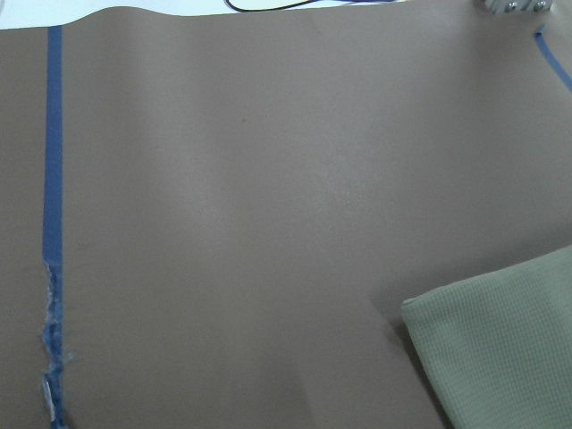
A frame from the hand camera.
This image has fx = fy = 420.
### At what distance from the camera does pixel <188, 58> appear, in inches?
12.2 in

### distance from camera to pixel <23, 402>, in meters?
0.187 m

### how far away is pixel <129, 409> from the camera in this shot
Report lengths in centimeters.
19.1 cm

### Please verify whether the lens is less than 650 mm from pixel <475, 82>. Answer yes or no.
Yes

